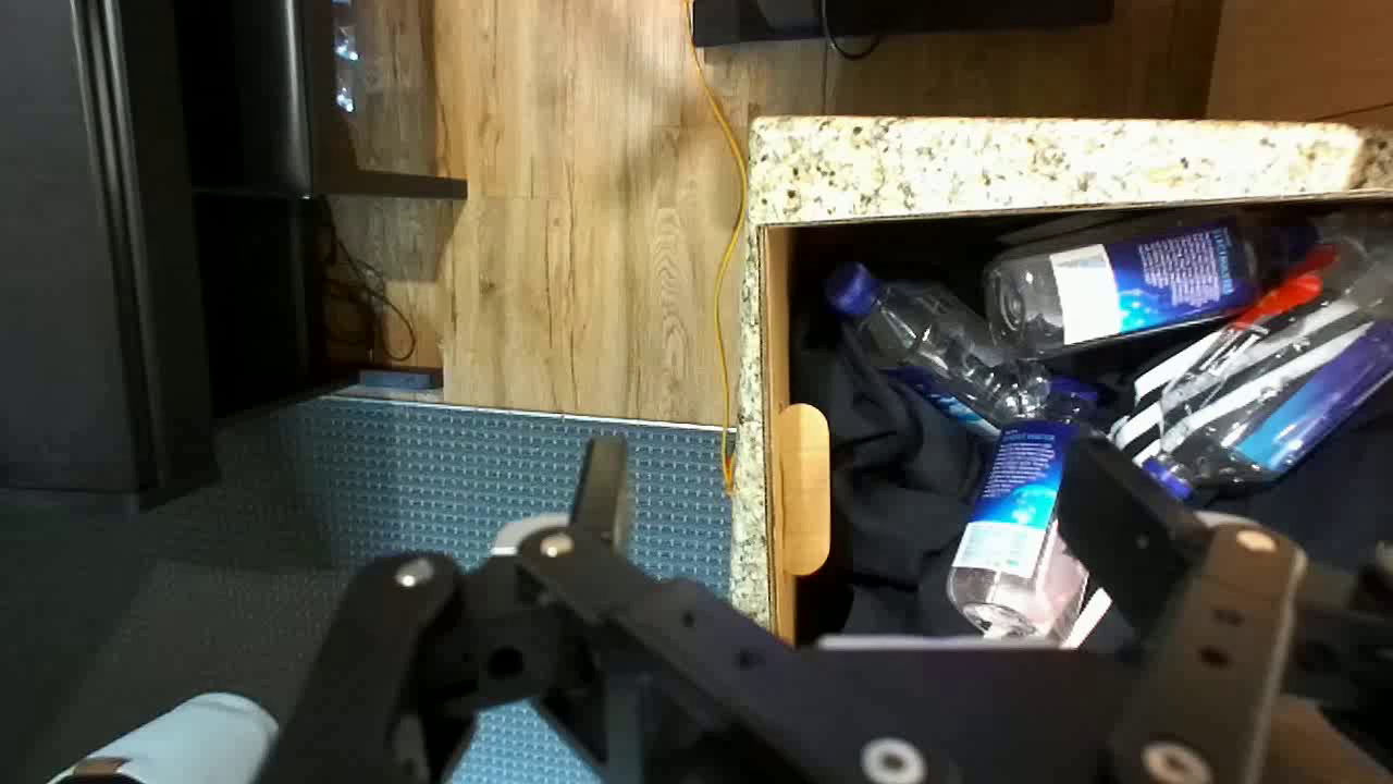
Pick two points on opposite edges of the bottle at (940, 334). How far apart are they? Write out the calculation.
Actual span ≈ 6.1 cm
Opposite edges: (907, 379), (964, 304)
Apparent span = √((964 - 907)² + (379 - 304)²) = 94 px
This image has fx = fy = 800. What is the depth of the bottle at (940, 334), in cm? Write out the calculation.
Distance = focal length · actual span / apparent span = 800 · 6.1 / 94 = 51.9 cm
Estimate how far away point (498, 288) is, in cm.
159.5
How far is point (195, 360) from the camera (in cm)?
102.2
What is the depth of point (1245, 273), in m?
0.433
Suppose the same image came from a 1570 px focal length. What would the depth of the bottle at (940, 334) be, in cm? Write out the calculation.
Distance = focal length · actual span / apparent span = 1570 · 6.1 / 94 = 101.9 cm
